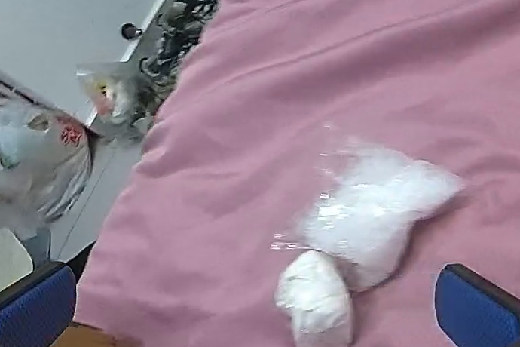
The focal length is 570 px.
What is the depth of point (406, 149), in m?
0.29
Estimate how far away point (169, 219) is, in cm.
39.0
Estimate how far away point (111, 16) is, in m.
1.34
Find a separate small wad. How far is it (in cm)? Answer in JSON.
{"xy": [317, 306], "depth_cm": 24.8}
